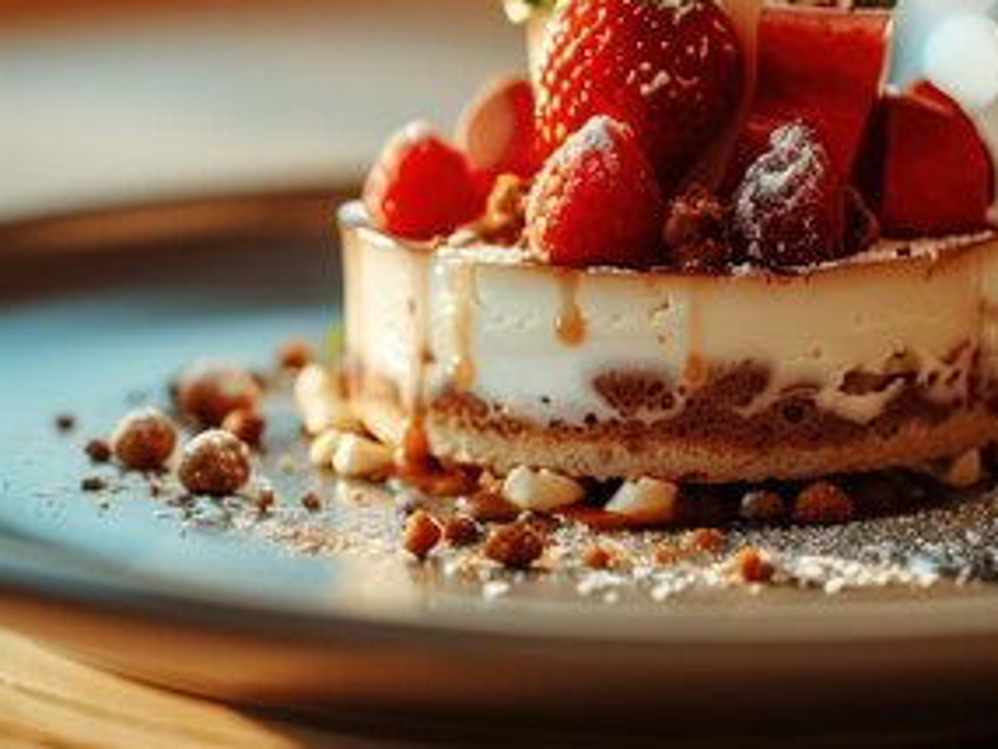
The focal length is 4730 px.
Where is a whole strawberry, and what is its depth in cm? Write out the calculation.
Location: (642, 64)
Edges: (551, 19), (733, 113)
Span in the image = √((733 − 551)² + (113 − 19)²) = 205 px
Real span ≈ 2.6 cm
Distance from the camera = focal length × real span ÷ span in the image = 4730 × 2.6 ÷ 205 = 60.0 cm
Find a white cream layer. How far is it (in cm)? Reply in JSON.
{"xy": [684, 323], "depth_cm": 61.0}
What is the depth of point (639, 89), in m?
0.607
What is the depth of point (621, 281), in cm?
60.7
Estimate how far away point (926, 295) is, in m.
0.621
